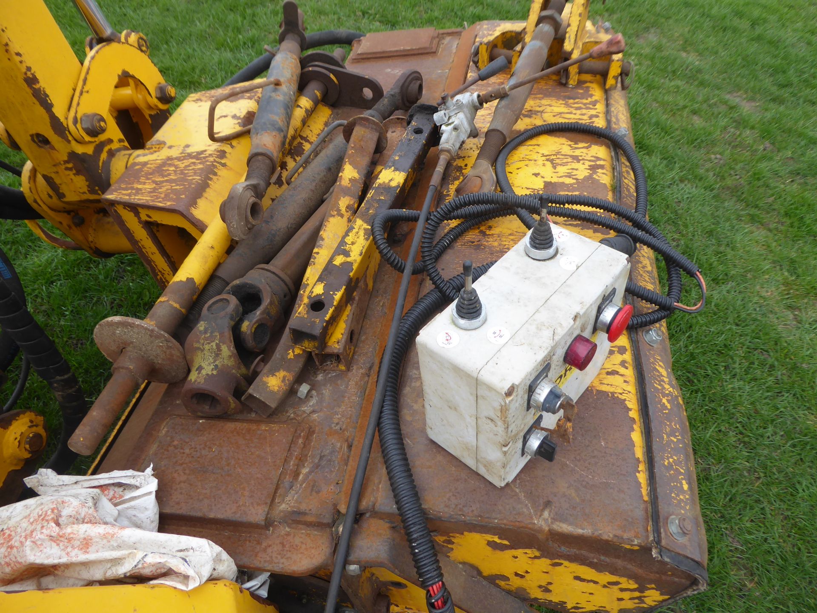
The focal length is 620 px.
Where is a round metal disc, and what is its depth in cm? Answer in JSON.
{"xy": [142, 347], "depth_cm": 80.3}
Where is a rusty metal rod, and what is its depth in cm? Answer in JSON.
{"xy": [163, 329], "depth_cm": 84.6}
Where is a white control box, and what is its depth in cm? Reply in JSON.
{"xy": [517, 351], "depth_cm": 61.5}
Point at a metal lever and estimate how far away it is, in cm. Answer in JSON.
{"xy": [479, 77], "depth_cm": 106.1}
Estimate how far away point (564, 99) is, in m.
1.238
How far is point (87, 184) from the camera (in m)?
1.109
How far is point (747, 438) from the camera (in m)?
1.218
